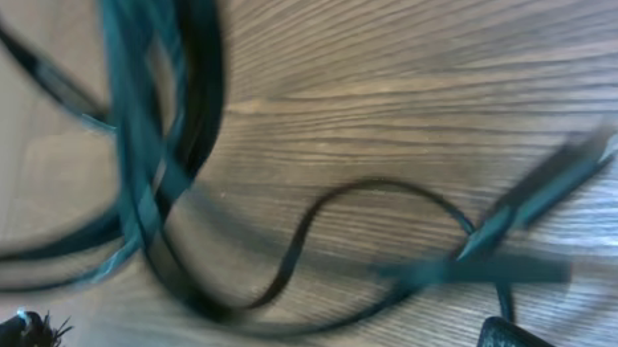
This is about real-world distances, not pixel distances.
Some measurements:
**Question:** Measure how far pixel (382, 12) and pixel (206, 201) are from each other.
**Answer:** roughly 21.3 cm

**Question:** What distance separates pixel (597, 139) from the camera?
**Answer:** roughly 20.2 cm

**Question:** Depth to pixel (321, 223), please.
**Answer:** roughly 29.2 cm

